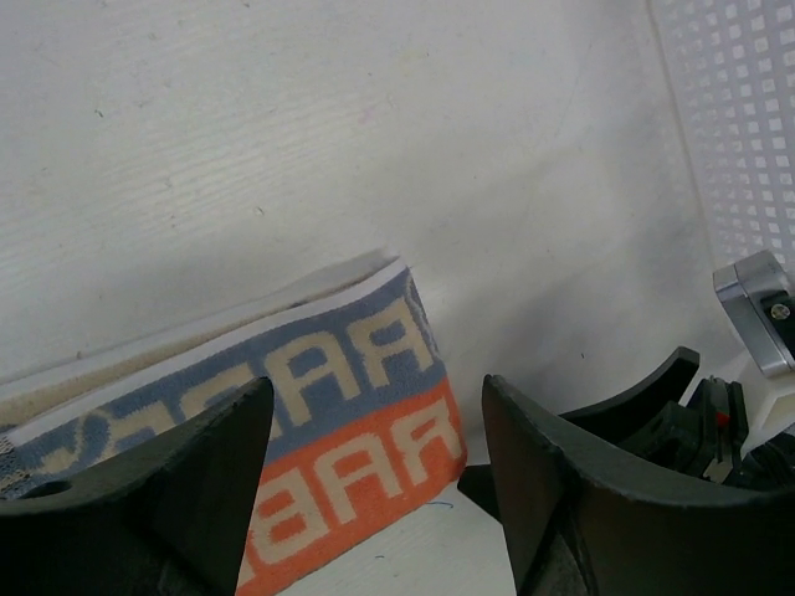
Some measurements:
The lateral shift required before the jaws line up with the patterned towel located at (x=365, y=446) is 0.5 in left.
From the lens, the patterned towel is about 9.7 in away.
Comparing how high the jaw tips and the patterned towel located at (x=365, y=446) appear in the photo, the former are higher.
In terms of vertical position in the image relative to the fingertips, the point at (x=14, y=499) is further down.
